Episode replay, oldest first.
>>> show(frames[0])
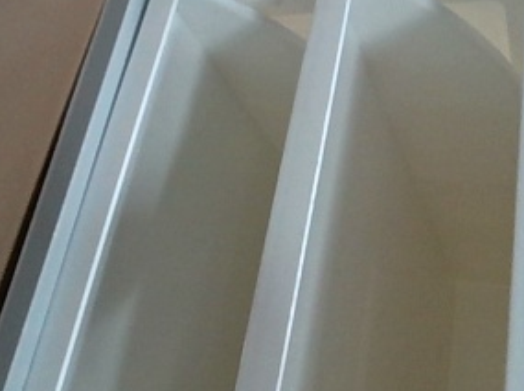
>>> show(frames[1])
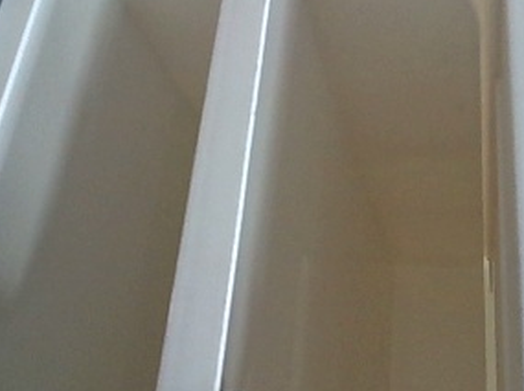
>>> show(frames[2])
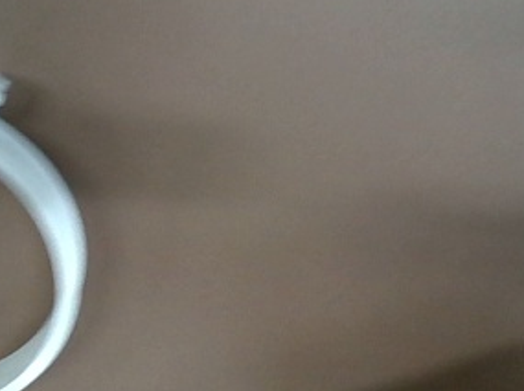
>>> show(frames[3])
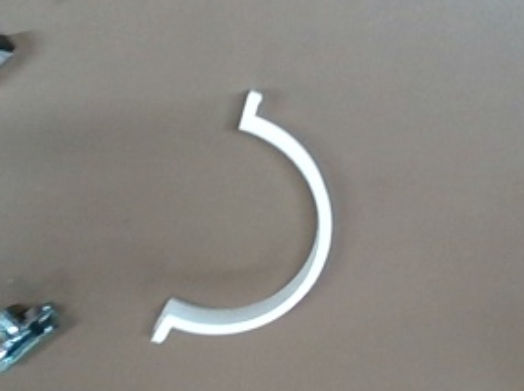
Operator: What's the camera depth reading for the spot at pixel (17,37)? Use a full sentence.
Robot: The range from the camera to the spot at pixel (17,37) is 48.6 cm.
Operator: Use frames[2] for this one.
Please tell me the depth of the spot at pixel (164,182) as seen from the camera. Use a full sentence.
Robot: Measured from the camera, the spot at pixel (164,182) is 32.1 cm away.
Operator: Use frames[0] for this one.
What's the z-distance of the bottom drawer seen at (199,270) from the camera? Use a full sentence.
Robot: The range from the camera to the bottom drawer seen at (199,270) is 28.1 cm.
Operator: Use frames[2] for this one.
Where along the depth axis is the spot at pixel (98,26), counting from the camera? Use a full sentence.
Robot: The range from the camera to the spot at pixel (98,26) is 28.8 cm.
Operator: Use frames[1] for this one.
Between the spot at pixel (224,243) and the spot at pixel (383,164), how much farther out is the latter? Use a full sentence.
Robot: Measured from the camera, the spot at pixel (383,164) sits behind the spot at pixel (224,243) by 16.7 cm.
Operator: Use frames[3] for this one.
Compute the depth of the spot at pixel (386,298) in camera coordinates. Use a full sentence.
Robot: The spot at pixel (386,298) is at a depth of 53.5 cm.
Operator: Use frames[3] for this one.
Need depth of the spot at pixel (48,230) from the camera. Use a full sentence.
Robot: The spot at pixel (48,230) lies at roughly 52.0 cm from the camera.
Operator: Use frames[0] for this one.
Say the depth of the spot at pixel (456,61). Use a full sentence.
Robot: The distance between the lens and the spot at pixel (456,61) is 26.1 cm.
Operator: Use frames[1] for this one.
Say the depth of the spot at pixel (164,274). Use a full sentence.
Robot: The spot at pixel (164,274) lies at roughly 27.3 cm from the camera.
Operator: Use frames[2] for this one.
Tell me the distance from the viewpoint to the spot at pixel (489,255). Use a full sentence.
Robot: The spot at pixel (489,255) is at a depth of 36.4 cm.
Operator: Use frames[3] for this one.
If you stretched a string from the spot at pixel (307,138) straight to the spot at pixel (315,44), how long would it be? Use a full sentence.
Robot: Taking depth into account, the spot at pixel (307,138) and the spot at pixel (315,44) are 6.6 cm apart.
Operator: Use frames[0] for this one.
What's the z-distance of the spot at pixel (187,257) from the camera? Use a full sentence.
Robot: Measured from the camera, the spot at pixel (187,257) is 27.3 cm away.
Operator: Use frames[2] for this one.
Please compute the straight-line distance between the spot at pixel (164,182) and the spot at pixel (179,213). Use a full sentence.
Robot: The spot at pixel (164,182) and the spot at pixel (179,213) sit about 1.7 cm from each other.
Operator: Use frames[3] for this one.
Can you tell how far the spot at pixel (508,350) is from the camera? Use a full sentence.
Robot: Relative to the camera, the spot at pixel (508,350) sits at a depth of 54.5 cm.
